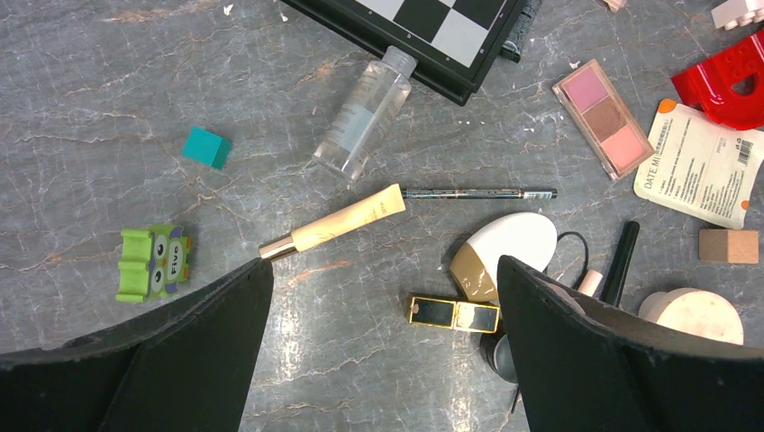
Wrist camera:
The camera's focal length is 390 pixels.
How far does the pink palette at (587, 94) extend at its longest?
About 10.4 centimeters
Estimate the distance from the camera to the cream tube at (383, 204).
About 32.6 centimeters
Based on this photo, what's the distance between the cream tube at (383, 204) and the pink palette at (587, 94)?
About 21.4 centimeters
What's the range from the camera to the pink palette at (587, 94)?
About 35.4 centimeters
